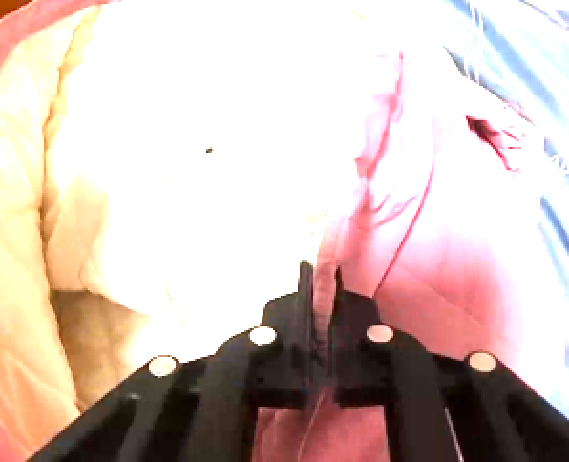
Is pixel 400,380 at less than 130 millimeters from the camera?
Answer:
Yes
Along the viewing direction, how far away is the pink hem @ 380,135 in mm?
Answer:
About 126 millimeters
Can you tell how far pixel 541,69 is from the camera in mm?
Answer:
About 281 millimeters
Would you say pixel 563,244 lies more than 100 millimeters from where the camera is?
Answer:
Yes
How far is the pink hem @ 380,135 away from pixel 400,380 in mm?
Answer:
About 96 millimeters
